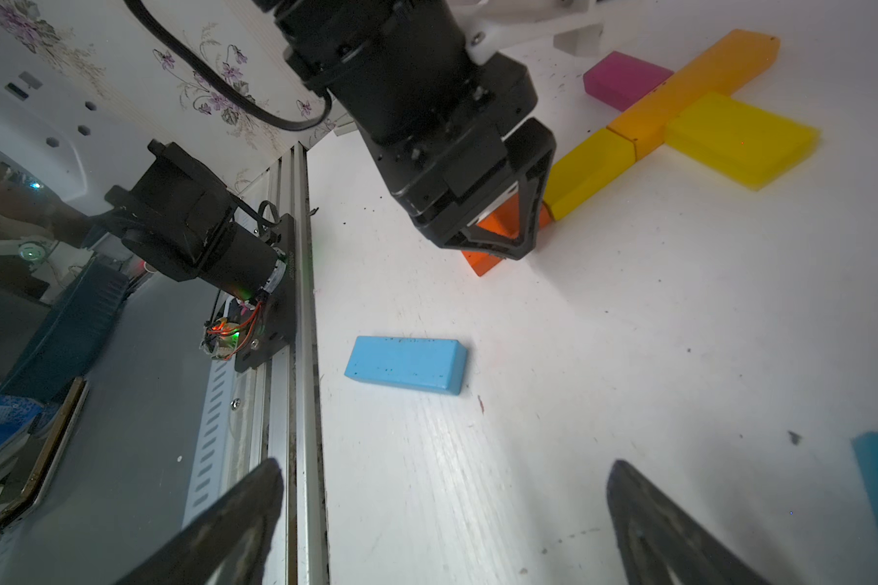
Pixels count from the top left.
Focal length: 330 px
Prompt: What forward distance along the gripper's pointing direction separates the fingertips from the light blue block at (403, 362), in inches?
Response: 4.3 inches forward.

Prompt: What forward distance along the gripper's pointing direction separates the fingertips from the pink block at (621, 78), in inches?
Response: 8.5 inches forward.

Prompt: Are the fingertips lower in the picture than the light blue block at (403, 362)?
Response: Yes.

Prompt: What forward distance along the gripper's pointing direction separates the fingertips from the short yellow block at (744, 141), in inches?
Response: 4.8 inches forward.

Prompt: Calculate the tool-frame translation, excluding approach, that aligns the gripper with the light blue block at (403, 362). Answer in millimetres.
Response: Shift 23 millimetres left and 46 millimetres down.

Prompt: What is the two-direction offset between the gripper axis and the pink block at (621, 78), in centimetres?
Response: It's 13.2 centimetres right and 11.0 centimetres up in the gripper's frame.

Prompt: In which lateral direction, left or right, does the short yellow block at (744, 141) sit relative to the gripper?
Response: It's right for the short yellow block at (744, 141).

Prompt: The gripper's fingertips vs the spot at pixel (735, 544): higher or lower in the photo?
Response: In the photo, the gripper's fingertips appear higher than the spot at pixel (735, 544).

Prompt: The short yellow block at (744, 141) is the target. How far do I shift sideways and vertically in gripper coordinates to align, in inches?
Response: It's 6.2 inches right and 3.0 inches up.

